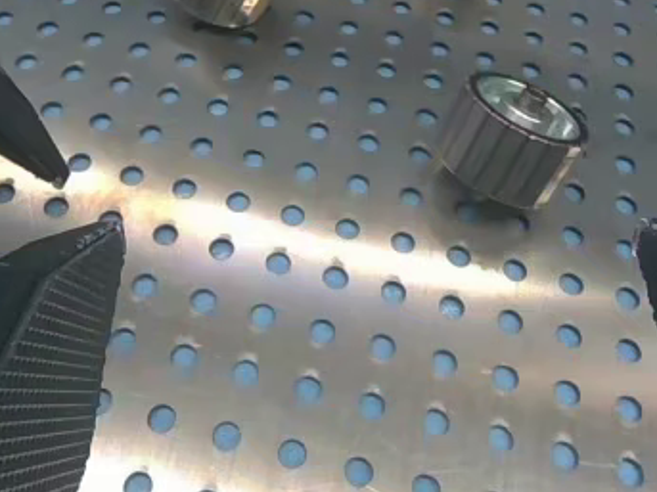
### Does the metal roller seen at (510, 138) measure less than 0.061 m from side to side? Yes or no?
yes

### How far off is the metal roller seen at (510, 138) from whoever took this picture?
I'd estimate 20.0 cm.

